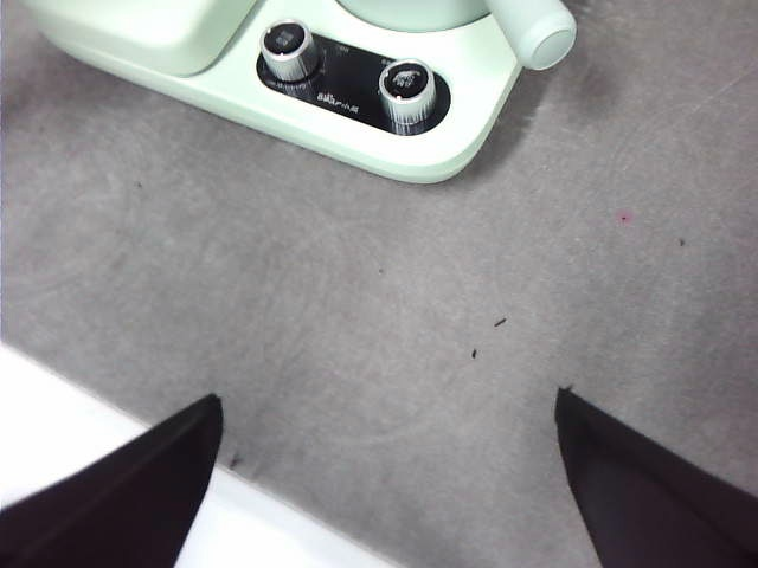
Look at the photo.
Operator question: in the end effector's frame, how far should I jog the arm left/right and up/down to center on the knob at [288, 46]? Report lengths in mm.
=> left 63 millimetres; up 88 millimetres
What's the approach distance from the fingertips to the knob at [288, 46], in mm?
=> about 264 millimetres
